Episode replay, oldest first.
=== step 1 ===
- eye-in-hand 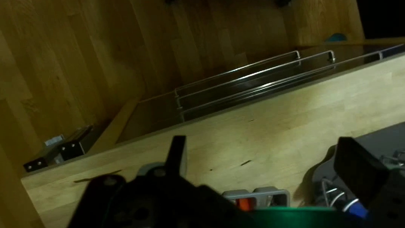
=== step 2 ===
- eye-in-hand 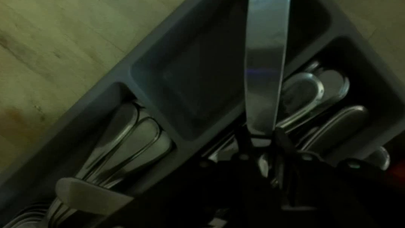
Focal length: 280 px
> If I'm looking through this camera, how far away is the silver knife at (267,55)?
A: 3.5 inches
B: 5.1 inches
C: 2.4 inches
B
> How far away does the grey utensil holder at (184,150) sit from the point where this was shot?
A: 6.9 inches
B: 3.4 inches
A
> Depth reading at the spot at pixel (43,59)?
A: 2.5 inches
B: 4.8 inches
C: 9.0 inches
C
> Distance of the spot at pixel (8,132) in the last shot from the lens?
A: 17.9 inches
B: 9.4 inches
B
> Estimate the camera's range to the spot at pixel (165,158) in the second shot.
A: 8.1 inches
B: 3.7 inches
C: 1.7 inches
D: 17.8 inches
A
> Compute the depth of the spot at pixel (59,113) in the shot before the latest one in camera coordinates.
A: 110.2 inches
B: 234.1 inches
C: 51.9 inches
C
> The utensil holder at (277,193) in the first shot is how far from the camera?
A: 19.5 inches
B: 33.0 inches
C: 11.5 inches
A
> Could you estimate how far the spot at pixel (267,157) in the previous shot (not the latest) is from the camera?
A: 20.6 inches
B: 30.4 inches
A
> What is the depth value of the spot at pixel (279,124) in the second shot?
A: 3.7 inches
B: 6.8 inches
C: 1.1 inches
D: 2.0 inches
B
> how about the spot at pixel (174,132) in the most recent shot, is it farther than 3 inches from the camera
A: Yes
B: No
A
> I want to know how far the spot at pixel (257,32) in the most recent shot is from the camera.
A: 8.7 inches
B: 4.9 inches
B
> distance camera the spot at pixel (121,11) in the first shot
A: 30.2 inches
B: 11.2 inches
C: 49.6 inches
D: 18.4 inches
C
